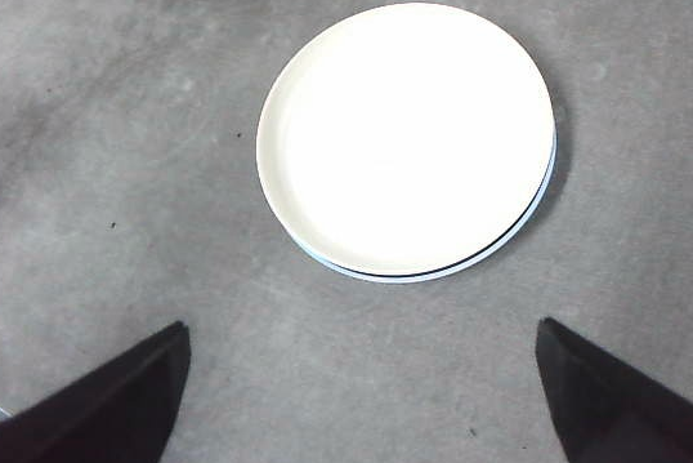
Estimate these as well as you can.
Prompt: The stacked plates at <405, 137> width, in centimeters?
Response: Around 20.8 cm.

